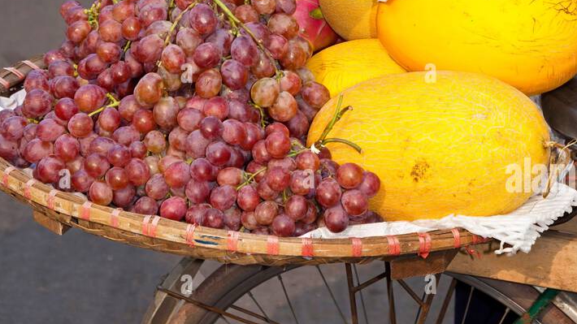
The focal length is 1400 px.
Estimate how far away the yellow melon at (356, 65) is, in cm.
246.3
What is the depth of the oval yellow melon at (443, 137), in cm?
217.4
